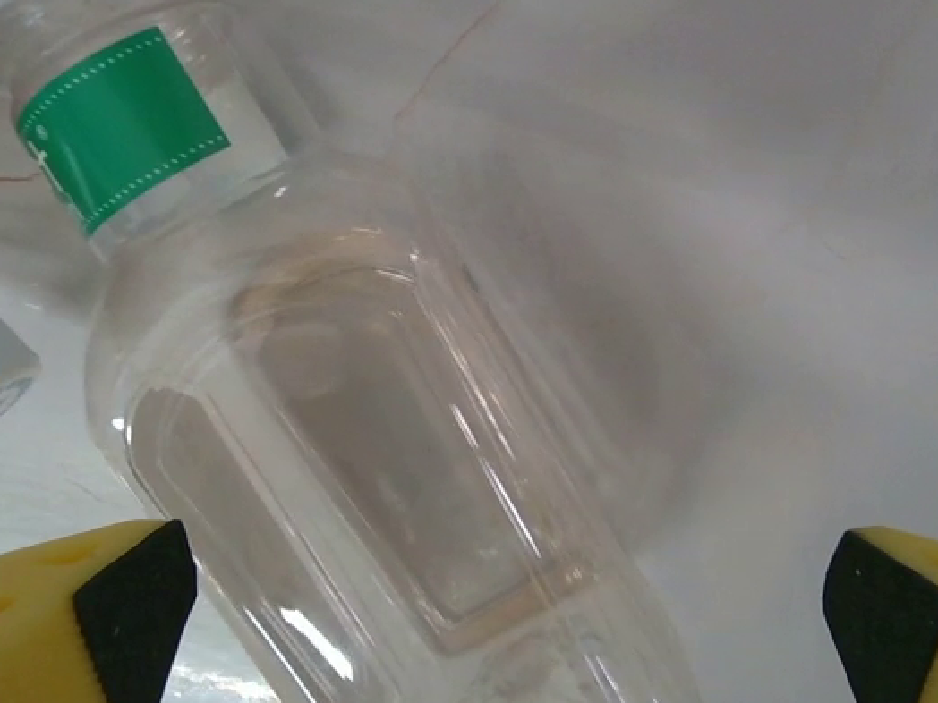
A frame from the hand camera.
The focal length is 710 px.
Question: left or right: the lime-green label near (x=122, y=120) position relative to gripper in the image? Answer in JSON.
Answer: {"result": "left"}

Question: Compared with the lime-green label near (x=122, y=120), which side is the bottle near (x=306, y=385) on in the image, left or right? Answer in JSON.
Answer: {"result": "right"}

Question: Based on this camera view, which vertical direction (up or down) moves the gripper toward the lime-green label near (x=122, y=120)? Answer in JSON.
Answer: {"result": "up"}

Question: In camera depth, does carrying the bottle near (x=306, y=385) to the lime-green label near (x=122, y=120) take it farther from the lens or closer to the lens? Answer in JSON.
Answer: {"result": "closer"}

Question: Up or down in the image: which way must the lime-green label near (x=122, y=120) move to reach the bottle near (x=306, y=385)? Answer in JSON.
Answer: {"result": "down"}

